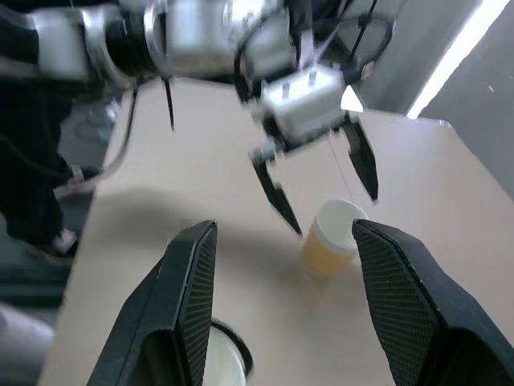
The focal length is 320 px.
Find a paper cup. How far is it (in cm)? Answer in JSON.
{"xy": [331, 245], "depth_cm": 36.4}
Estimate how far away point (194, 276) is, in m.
0.07
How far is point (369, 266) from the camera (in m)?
0.10
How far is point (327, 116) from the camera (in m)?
0.22
